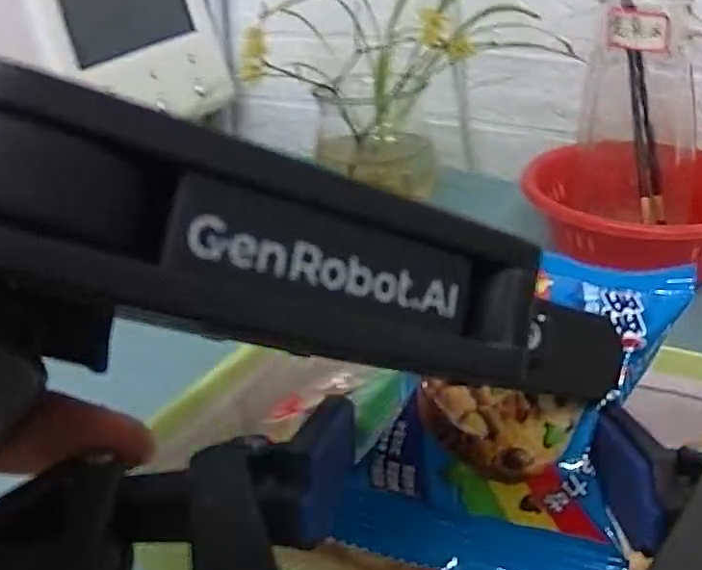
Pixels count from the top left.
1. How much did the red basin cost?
The photo doesn't show what the basin cost, so I can't tell.
2. Estimate the distance between the camera and pixel (670, 499). Give it in meters.
0.091 m.
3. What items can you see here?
I can see a black gripper, a snack packet, a basin, a vase with flowers, a clear container with sticks, a device with a screen, and part of a finger.
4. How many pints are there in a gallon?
There are 8 pints in a gallon.
5. Say the depth of the white appliance at (91, 3). Give it in meters.
0.647 m.
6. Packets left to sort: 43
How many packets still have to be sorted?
43 packets
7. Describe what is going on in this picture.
A black gripper with blue pads is closing around or holding a shiny blue snack packet over a tabletop, and part of a person's finger shows at the left. Behind it are a clear vase of plants with yellow flowers, a red plastic basin and a tall clear container with dark sticks. A white device with a dark screen sits at the upper left, in front of a white brick wall.
